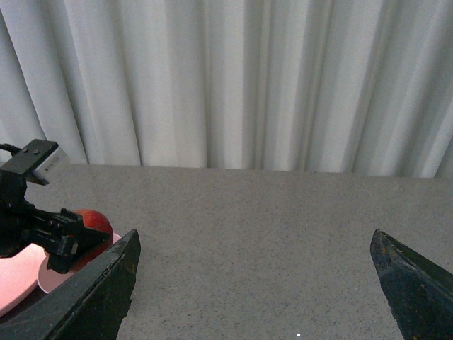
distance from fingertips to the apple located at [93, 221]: 31.9cm
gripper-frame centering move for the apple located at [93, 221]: 18.1cm to the left and 16.5cm down
